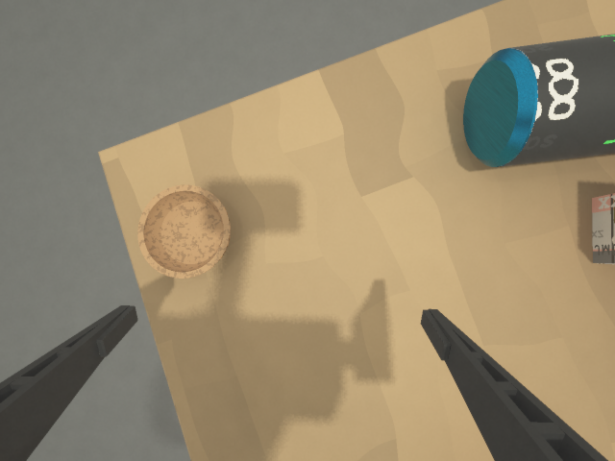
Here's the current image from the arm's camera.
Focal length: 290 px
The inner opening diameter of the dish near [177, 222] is 44 millimetres.
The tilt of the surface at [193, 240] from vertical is 90°.
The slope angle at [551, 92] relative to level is 12°.
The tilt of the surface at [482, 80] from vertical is 0°.
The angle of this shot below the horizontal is 84°.
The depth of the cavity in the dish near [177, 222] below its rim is 10 millimetres.
